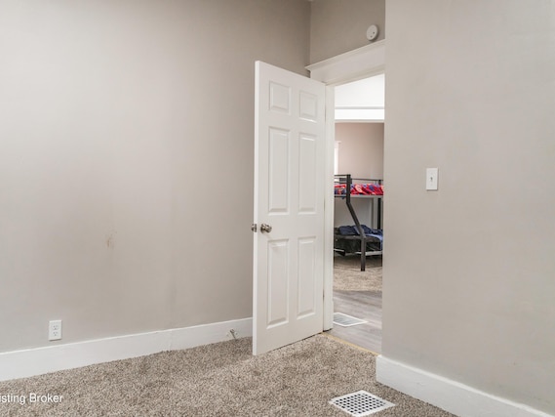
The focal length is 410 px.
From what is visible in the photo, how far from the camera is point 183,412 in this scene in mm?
1941

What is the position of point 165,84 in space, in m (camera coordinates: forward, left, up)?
(2.78, 0.77, 0.85)

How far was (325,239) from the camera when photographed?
11.0 ft

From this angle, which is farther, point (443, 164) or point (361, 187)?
point (361, 187)

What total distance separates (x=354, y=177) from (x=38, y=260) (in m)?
7.59

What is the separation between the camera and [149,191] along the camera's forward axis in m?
2.73

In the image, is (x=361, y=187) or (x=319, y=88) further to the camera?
(x=361, y=187)

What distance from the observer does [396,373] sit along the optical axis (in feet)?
7.52

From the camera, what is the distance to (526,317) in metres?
1.80

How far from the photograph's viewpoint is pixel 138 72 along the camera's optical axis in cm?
268

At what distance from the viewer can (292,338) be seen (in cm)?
300

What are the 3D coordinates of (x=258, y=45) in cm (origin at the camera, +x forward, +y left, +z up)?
(321, 15, 128)

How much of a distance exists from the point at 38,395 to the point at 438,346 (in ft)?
6.86

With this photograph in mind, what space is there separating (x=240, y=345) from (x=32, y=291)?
55.2 inches

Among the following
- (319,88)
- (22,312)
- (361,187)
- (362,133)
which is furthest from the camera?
(362,133)

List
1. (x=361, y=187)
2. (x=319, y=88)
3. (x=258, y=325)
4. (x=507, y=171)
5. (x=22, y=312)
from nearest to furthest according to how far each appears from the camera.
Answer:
(x=507, y=171) < (x=22, y=312) < (x=258, y=325) < (x=319, y=88) < (x=361, y=187)

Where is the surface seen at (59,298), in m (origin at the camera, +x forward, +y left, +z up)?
(2.42, 1.31, -0.54)

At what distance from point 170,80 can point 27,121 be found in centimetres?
93

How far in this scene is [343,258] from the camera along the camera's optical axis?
756cm

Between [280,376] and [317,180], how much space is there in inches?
59.3

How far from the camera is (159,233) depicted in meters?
2.77

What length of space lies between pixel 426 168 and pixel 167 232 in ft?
5.62
